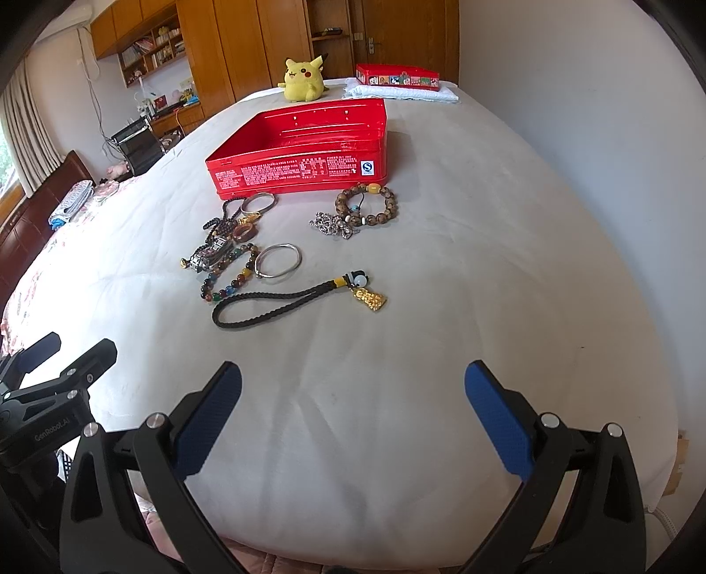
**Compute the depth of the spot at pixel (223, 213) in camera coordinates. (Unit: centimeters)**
It's roughly 32.7 cm from the lens.

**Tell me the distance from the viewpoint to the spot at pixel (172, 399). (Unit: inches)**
About 6.8 in.

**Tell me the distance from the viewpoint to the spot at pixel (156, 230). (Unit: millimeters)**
Maybe 328 mm.

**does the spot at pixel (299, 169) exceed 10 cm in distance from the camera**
Yes

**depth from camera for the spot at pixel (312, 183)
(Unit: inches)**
Close to 12.7 in.

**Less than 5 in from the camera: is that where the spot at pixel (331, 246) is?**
No

